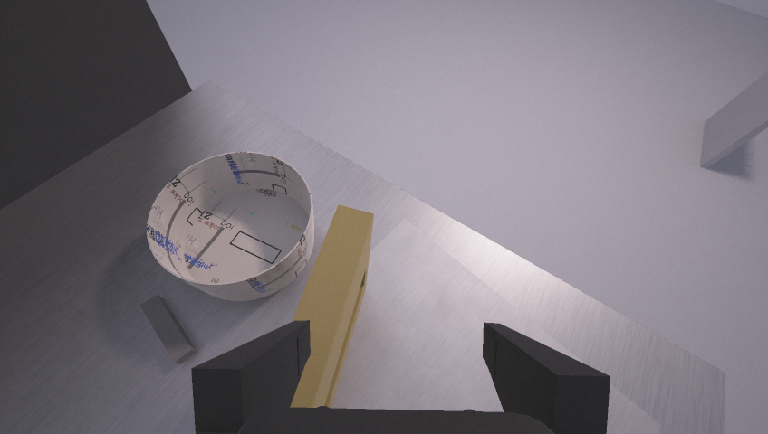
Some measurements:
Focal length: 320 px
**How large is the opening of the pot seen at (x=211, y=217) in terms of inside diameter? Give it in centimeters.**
14.9

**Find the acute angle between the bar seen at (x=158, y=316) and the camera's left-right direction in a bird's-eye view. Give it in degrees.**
46

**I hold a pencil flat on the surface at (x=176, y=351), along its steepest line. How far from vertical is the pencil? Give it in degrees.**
90

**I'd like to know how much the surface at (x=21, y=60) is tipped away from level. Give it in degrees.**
90

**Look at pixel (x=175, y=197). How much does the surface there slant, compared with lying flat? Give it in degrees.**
87

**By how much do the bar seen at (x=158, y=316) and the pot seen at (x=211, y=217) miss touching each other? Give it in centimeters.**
3.0

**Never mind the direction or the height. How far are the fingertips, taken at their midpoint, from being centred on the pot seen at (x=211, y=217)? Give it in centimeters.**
19.9

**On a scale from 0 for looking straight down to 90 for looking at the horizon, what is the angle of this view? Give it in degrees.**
31

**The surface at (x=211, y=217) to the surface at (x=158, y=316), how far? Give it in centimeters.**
11.7

